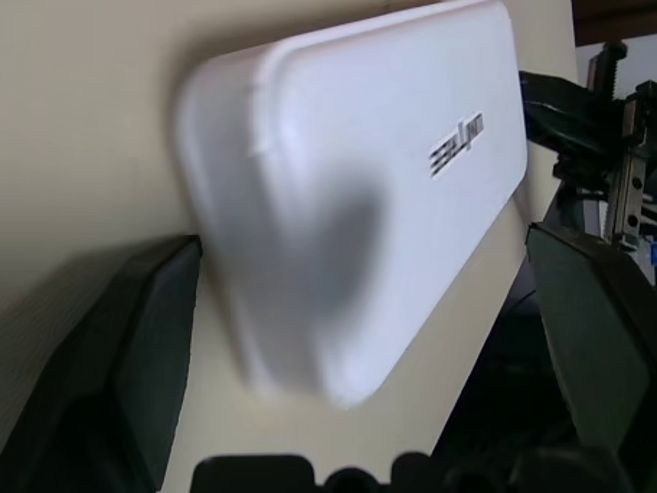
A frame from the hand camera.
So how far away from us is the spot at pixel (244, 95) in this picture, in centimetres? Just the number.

11.8

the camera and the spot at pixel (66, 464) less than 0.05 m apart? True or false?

False.

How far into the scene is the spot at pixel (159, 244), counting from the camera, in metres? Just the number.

0.123

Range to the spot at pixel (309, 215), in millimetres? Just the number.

126

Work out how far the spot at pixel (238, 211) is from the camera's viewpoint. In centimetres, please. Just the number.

12.8

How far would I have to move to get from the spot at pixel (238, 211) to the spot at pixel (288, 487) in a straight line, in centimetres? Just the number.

7.6

